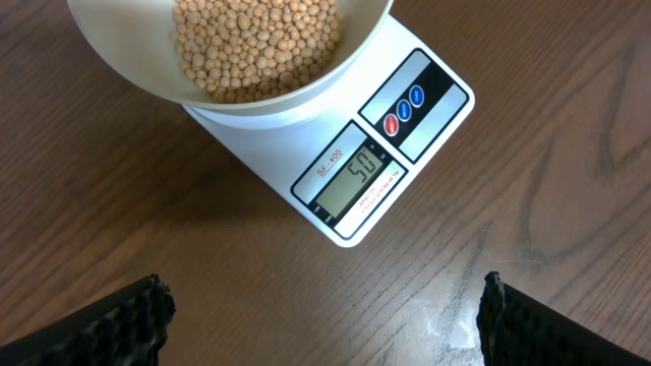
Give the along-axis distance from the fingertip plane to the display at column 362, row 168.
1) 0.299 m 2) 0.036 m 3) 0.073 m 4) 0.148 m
4
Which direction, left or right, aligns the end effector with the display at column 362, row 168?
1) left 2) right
2
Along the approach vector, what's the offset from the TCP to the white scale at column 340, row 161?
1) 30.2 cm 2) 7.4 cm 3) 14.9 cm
3
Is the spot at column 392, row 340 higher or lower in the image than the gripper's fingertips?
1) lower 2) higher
1
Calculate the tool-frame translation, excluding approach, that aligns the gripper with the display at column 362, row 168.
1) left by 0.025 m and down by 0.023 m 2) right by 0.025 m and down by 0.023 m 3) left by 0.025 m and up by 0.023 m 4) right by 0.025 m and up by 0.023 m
2
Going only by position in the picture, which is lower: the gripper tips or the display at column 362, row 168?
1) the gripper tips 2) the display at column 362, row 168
1
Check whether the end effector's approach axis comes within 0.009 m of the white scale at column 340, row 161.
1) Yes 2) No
2
